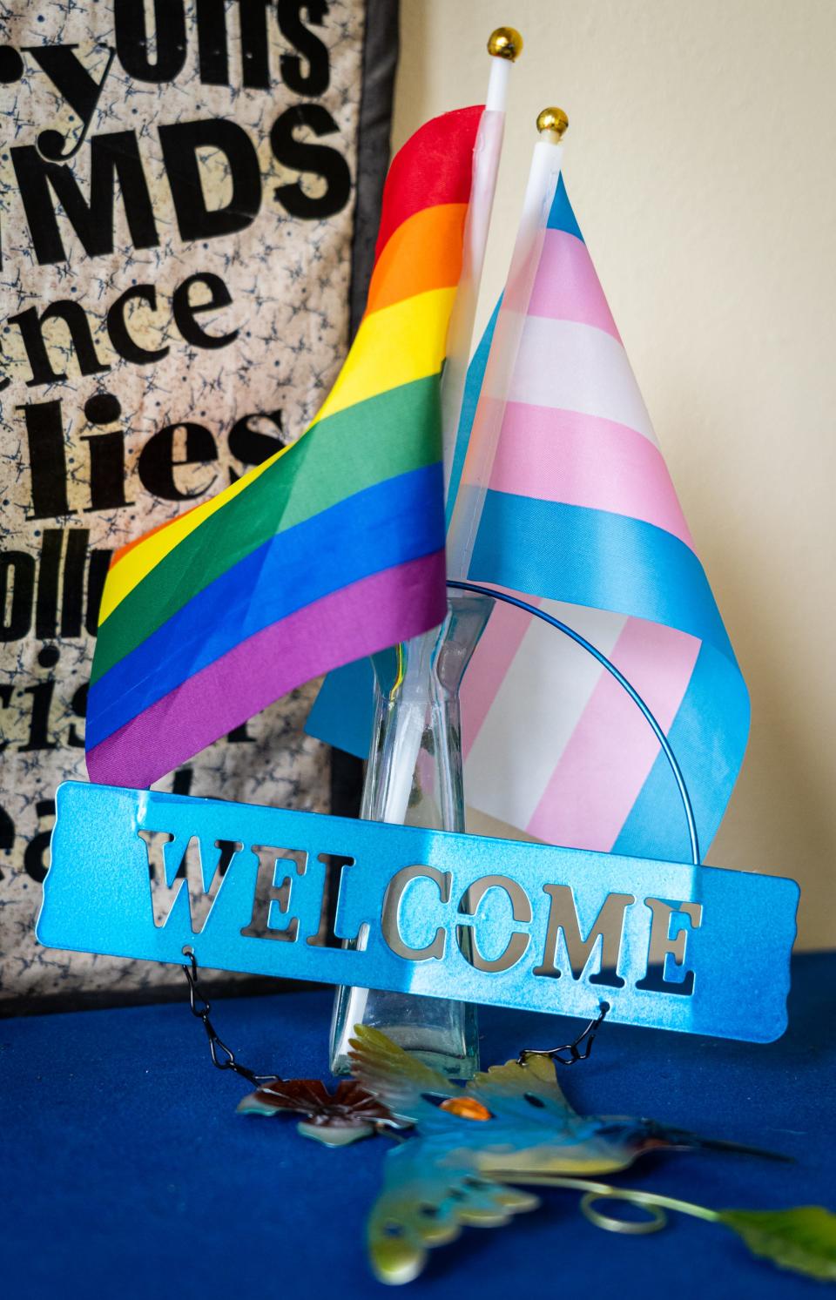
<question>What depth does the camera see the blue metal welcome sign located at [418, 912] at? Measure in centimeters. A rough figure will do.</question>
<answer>57 cm</answer>
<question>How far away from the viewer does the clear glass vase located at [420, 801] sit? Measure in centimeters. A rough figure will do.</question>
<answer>59 cm</answer>
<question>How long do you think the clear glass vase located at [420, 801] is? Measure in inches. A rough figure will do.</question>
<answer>6 in</answer>
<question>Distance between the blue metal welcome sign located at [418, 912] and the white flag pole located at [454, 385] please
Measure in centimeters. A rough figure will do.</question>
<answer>18 cm</answer>
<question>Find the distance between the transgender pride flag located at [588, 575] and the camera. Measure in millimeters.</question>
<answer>599 mm</answer>
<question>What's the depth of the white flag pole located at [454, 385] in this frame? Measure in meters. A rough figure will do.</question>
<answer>0.58 m</answer>
